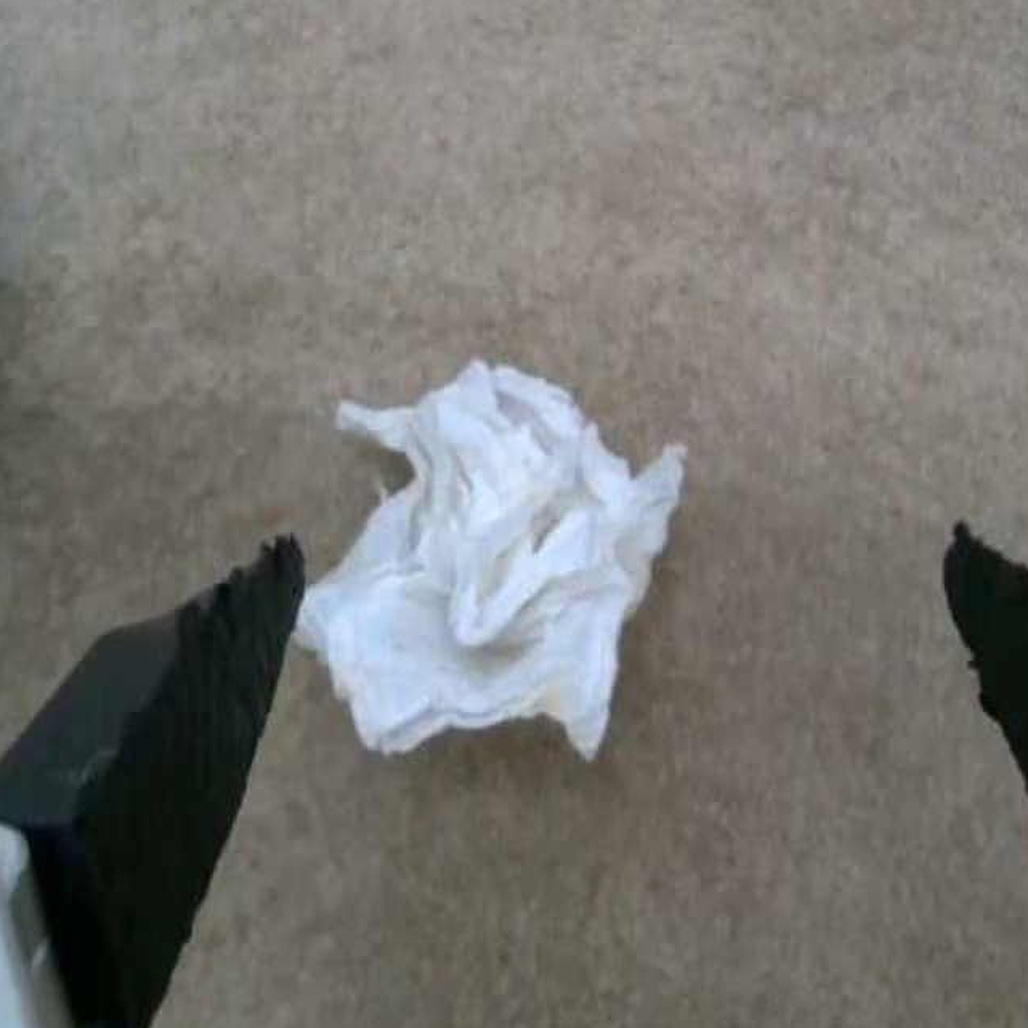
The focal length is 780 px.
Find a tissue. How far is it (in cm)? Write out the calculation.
Pixel: (496, 557)
Opposite edges: (457, 728), (524, 375)
Span in the image = sqrt((524 - 457)^2 + (728 - 375)^2) = 359 px
True span: about 9.0 cm
Depth = focal length * true span / span in the image = 780 * 9.0 / 359 = 19.6 cm
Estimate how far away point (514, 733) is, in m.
0.208
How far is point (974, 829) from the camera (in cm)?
18.7
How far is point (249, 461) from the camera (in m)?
0.252
